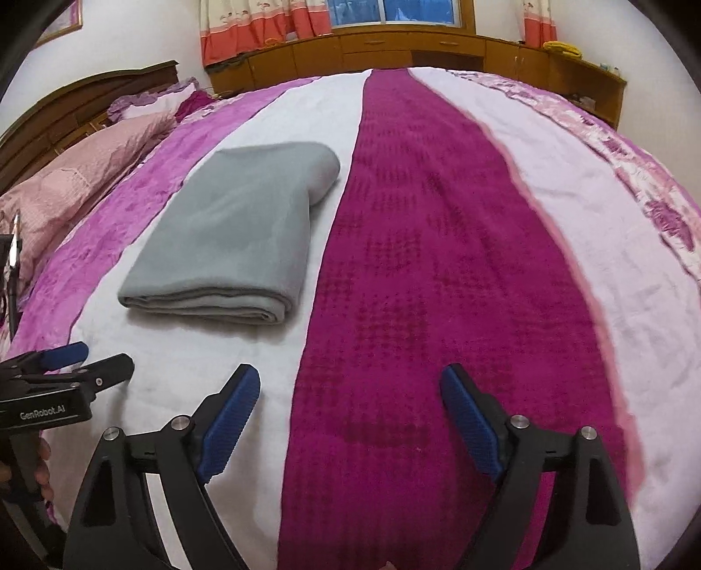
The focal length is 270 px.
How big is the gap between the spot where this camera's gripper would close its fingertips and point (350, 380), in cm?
0.7

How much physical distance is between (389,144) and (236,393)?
292 mm

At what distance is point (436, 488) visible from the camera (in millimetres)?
85

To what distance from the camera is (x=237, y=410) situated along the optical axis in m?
0.09

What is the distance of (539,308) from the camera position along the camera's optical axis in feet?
0.41

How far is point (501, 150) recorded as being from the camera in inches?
9.62

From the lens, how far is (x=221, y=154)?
0.24 m

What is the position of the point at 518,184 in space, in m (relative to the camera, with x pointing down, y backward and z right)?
(-0.103, -0.202, 0.157)

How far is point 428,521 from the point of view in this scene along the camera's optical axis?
0.247 feet

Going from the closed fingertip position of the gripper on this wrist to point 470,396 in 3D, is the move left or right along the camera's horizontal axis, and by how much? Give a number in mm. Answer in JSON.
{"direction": "right", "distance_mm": 43}

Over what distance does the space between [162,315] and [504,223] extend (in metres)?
0.26

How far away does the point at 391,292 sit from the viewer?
5.85 inches

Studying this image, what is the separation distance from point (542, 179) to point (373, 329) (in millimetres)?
235

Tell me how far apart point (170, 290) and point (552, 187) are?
0.33 meters

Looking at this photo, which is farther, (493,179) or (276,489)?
(493,179)

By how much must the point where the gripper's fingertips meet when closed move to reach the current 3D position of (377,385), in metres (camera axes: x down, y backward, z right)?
(0.005, 0.009, 0.011)

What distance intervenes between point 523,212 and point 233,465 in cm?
25.3

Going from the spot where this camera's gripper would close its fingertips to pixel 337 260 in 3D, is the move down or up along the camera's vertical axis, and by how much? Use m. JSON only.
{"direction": "up", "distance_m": 0.058}

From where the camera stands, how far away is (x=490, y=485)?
0.08 metres

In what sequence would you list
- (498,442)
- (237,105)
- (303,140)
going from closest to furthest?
(498,442)
(303,140)
(237,105)

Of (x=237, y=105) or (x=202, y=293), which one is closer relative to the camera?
(x=202, y=293)

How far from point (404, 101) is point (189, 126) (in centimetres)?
75.9

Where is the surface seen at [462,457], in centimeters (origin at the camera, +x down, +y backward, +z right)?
(6.8, -9.1, 4.7)

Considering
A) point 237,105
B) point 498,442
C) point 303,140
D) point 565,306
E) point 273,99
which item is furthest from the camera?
point 237,105

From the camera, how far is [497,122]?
12.03 inches

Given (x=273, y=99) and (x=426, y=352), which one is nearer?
(x=426, y=352)

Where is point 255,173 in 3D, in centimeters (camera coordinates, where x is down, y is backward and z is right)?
(-10.1, -20.0, -7.9)
